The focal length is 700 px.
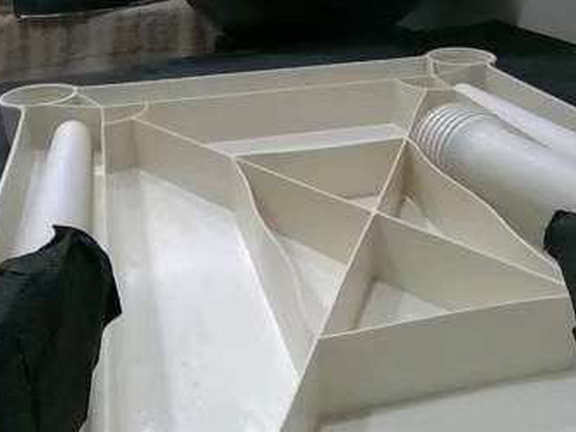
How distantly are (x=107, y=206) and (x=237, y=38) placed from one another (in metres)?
0.472

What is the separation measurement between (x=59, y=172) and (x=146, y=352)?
0.136 meters

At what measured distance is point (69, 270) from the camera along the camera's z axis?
0.296 ft

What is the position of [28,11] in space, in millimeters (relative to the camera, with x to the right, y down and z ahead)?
(-348, -275, 926)

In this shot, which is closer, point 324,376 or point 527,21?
point 324,376

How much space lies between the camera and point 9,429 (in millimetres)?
72

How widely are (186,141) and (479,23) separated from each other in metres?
0.523

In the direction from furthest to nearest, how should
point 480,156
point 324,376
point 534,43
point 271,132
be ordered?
point 534,43
point 271,132
point 480,156
point 324,376

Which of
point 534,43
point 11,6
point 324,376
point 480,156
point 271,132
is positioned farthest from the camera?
point 11,6

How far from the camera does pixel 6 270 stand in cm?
8.6

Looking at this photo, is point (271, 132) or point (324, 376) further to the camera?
point (271, 132)

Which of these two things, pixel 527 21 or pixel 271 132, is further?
pixel 527 21

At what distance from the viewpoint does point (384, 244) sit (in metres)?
0.293

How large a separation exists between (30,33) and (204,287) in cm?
76.9

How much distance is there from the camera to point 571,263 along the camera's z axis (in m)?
0.099

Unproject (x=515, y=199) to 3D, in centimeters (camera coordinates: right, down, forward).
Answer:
(10.3, -0.8, 31.7)

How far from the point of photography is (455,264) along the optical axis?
0.272 meters

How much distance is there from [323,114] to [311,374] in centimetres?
27.6

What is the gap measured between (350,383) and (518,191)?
14.0 cm

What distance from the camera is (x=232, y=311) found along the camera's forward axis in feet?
0.918

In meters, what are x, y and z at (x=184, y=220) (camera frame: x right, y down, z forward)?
(-0.051, 0.002, 0.350)

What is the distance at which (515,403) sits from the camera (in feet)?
0.742

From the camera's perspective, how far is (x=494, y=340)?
0.751ft
